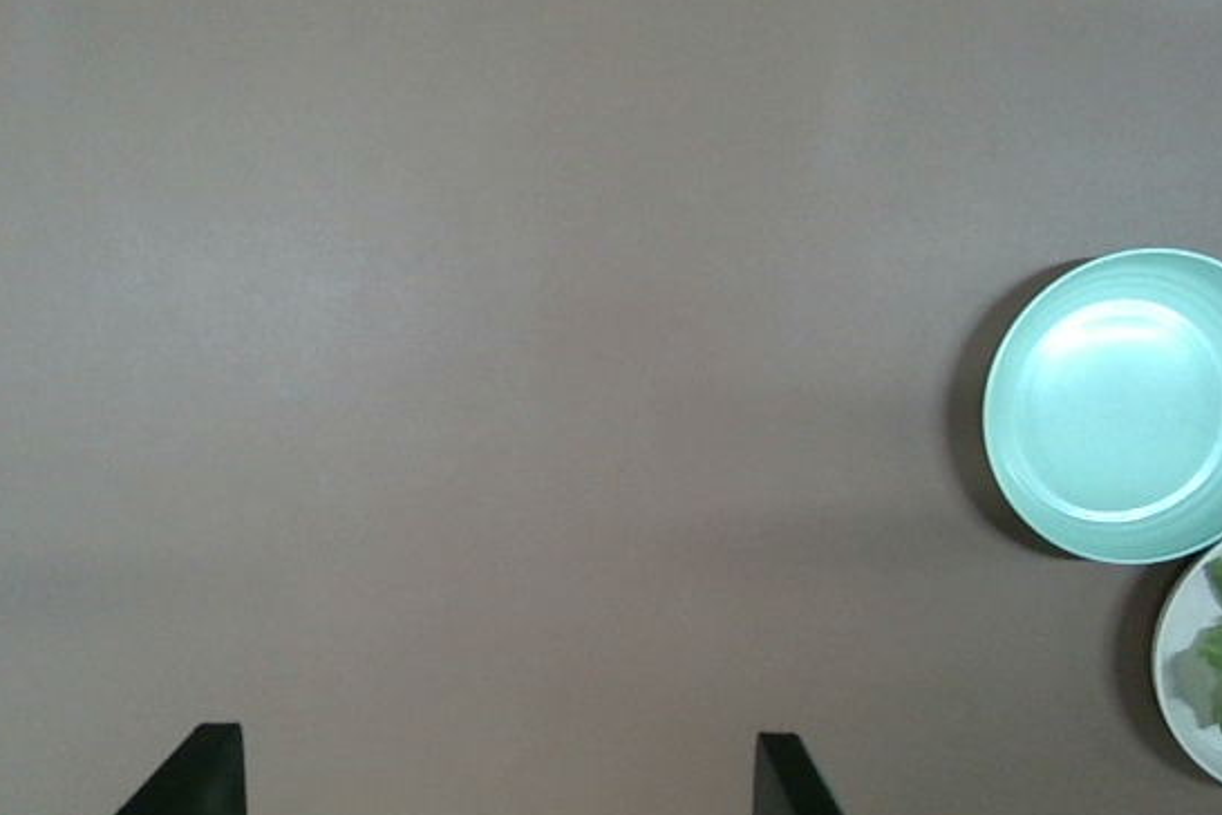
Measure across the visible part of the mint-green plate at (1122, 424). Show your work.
True span ≈ 19.7 cm
Opposite edges: (1123, 254), (1123, 563)
Span in the image = 563 - 254 = 309 px
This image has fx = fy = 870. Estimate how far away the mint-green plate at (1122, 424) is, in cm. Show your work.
Distance from the camera = focal length * true span / span in the image = 870 * 19.7 / 309 = 55.5 cm
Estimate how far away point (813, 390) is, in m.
0.567
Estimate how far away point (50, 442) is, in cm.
57.9
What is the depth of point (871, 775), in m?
0.596
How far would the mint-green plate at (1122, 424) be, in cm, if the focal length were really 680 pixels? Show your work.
Distance from the camera = focal length * true span / span in the image = 680 * 19.7 / 309 = 43.4 cm
